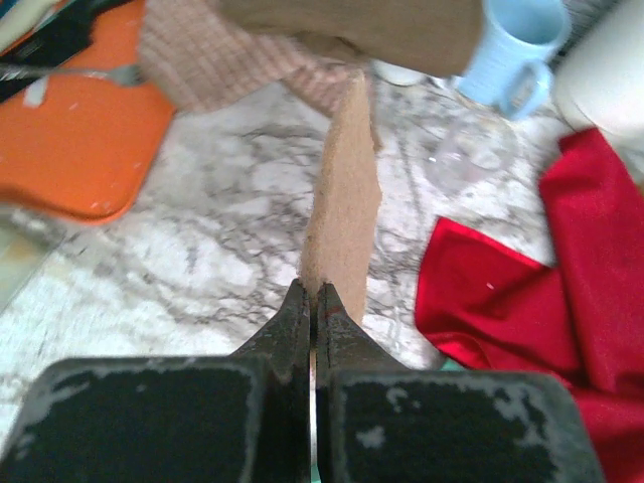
### How much distance separates the camera from the surface at <267, 192>?
37.7 centimetres

### Judging from the image, how far is the surface at <264, 82> from the surface at <305, 361>?
35.1 centimetres

### Estimate the camera's range to the surface at <289, 166>.
39.0 centimetres

### At what distance from the camera does the surface at <296, 75> appear?
40.5 centimetres

### I need the actual distance from the surface at <180, 214> to the surface at <296, 75>, not the on-screen one.
18.5 centimetres

### Need depth of the surface at <390, 270> from the camera.
37.4 centimetres

### farther from camera: the surface at <305, 361> or the surface at <264, 82>?
the surface at <264, 82>

### Depth reading at the surface at <180, 214>?
35.7 centimetres

